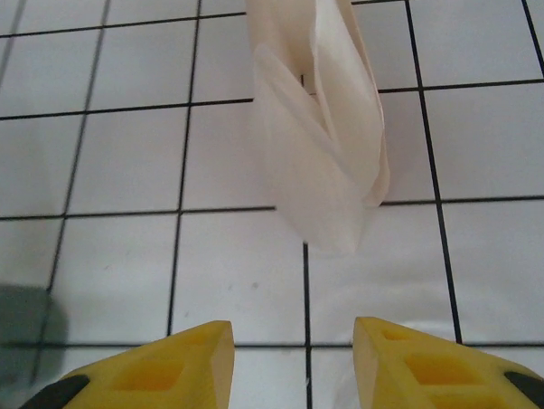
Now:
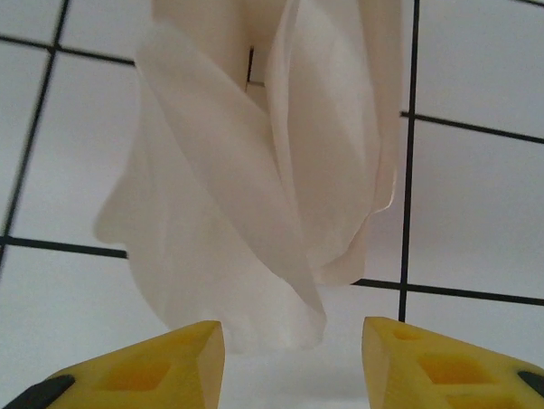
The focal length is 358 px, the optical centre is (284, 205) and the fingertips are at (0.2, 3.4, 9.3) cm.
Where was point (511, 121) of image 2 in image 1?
[502, 73]
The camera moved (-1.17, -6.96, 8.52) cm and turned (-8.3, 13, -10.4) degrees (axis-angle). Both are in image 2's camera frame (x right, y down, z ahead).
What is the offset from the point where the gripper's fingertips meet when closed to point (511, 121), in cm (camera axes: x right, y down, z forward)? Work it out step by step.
Same point in image 1: (502, 73)
Lens distortion: small
With the camera's turn undone = (502, 73) rotated by (8.3, -13, 10.4) degrees = (434, 63)
Disparity in x = 434 - 511 = -77 px
Pixels from centre = 434 - 284 = 150 px
Depth = (focal length * move right - pixels from centre * move ahead) / disparity = (358 * (-1.17) - 150 * 8.52) / (-77) = (-418.86 - 1278) / (-77) = -1696.86 / (-77) = 22.0 cm
Right of the camera ≈ 14.1 cm
Down from the camera ≈ -5.2 cm
From the fingertips = (right, down, depth) - fingertips = (14.1, -5.2, 22.0) - (0.2, 3.4, 9.3) = (13.9, -8.6, 12.7) cm
Between the fingers? no
